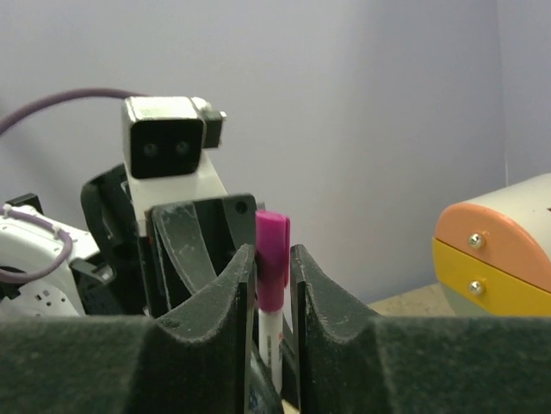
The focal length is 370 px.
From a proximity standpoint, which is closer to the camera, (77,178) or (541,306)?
(541,306)

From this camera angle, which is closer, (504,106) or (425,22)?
(425,22)

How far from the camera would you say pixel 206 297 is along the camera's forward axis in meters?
0.09

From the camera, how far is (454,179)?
780 mm

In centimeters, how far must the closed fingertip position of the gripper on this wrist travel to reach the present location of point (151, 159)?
10.2

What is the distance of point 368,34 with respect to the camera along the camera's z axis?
0.68 meters

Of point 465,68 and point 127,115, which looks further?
point 465,68

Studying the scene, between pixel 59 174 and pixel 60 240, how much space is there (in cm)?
36.9

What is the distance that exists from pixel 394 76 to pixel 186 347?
0.75 metres

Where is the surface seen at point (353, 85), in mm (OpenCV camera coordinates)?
(147, -228, 701)

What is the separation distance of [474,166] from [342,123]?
30.7 cm

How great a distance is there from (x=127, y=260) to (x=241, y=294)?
0.799 ft

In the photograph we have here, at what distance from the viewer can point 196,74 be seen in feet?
2.17

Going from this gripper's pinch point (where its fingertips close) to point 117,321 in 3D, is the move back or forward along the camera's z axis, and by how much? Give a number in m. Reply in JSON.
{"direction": "back", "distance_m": 0.115}

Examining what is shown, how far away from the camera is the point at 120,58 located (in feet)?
2.10

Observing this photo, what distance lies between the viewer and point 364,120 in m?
0.72

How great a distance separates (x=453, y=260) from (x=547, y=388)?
1.986 ft

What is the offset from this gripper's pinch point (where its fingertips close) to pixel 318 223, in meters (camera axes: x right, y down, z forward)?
(0.091, 0.017, 0.619)

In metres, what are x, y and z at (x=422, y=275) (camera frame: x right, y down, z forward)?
(0.331, 0.154, 0.833)

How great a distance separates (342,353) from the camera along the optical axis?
4.5 centimetres

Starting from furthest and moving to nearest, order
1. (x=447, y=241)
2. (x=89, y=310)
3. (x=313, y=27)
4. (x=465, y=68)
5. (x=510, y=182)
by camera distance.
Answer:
1. (x=510, y=182)
2. (x=465, y=68)
3. (x=313, y=27)
4. (x=447, y=241)
5. (x=89, y=310)

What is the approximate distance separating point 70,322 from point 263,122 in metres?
0.69

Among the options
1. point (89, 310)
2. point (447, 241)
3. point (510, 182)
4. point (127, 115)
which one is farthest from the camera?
point (510, 182)

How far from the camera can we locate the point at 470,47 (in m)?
0.71

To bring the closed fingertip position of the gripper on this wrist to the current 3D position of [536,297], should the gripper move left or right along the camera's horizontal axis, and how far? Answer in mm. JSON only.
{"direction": "right", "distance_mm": 318}

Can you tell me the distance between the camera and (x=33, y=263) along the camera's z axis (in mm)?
381

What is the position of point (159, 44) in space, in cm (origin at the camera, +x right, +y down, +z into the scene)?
(-20.0, -28.0, 64.1)
